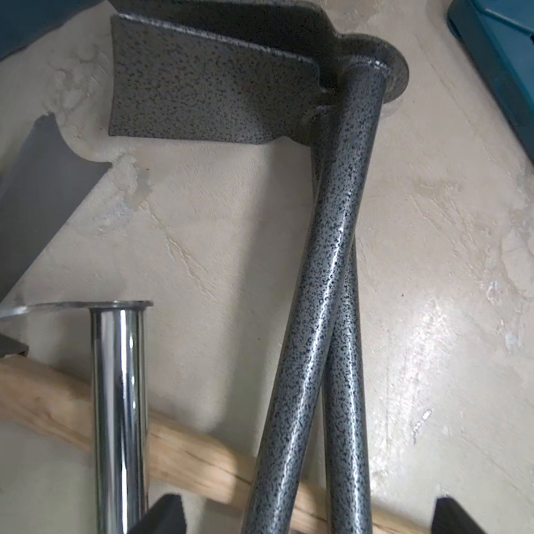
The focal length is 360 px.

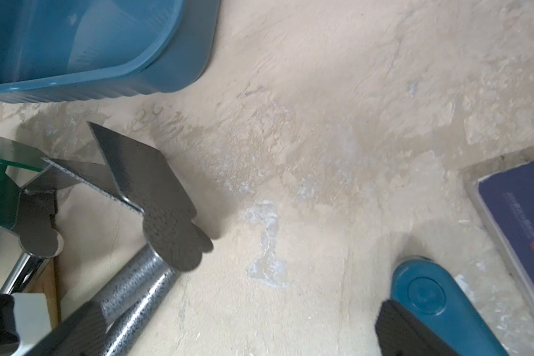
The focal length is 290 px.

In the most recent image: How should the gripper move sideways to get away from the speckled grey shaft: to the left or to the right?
right
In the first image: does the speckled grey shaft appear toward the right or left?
right
